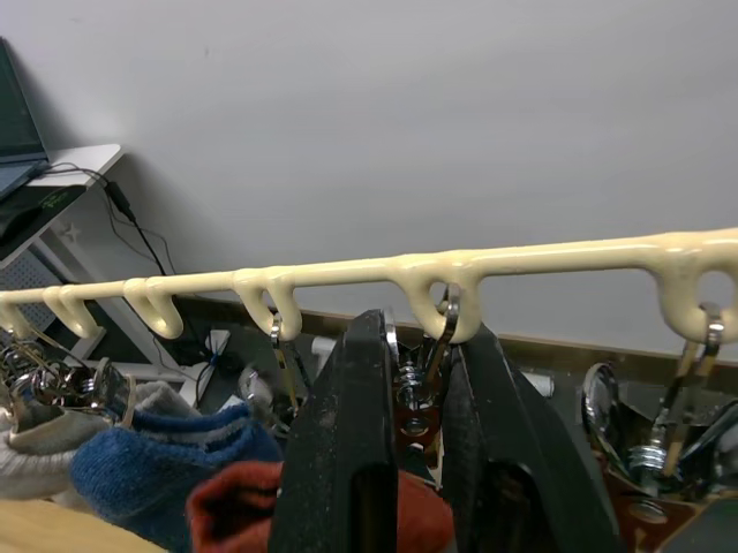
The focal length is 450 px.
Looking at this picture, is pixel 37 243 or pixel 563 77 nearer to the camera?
pixel 563 77

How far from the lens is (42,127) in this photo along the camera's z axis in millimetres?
1033

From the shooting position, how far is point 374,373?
0.074 meters

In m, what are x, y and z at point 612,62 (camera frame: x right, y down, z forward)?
(0.336, -0.295, 0.628)

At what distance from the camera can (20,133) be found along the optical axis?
97.0 cm

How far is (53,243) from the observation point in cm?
91.8

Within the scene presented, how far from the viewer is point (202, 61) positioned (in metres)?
0.808

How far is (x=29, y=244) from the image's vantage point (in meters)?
0.803

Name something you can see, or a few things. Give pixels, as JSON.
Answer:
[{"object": "hanger bar", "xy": [347, 272]}]

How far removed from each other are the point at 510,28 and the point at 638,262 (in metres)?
0.676

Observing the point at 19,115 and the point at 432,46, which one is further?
the point at 19,115

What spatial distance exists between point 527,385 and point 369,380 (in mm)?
25

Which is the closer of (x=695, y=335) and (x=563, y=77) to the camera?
(x=695, y=335)

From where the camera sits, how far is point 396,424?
0.084m

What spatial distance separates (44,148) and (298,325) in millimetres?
1163

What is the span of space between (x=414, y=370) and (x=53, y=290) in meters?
0.110

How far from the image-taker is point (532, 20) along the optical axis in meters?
0.619

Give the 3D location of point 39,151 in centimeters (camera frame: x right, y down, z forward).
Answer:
(-72.1, -26.7, 97.5)
